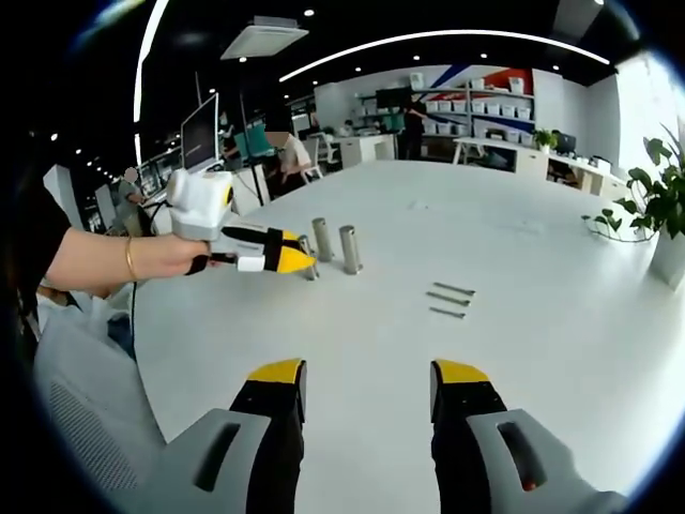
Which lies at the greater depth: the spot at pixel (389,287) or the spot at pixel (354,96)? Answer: the spot at pixel (354,96)
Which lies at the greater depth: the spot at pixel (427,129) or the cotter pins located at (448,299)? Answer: the spot at pixel (427,129)
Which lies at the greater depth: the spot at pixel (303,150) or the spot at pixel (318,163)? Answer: the spot at pixel (318,163)
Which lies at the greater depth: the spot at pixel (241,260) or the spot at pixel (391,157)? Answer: the spot at pixel (391,157)
